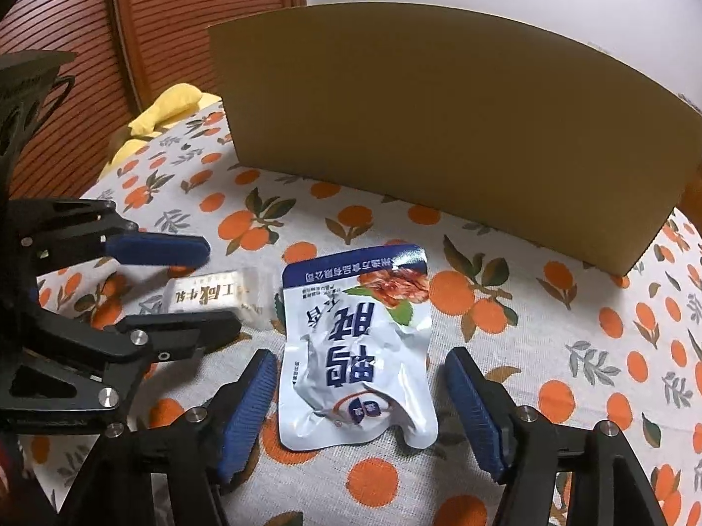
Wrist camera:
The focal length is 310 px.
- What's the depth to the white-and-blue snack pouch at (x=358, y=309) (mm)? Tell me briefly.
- The estimated depth of the white-and-blue snack pouch at (x=358, y=309) from the camera is 118 mm.
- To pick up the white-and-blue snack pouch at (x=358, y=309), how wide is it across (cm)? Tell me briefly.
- For the white-and-blue snack pouch at (x=358, y=309), the width is 5.8 cm.
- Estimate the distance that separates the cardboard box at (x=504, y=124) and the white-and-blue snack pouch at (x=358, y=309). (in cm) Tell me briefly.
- Straight-line distance, the cardboard box at (x=504, y=124) to the white-and-blue snack pouch at (x=358, y=309): 11.3 cm.
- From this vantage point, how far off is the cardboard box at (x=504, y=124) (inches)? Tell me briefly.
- The cardboard box at (x=504, y=124) has a depth from the camera of 4.9 in.
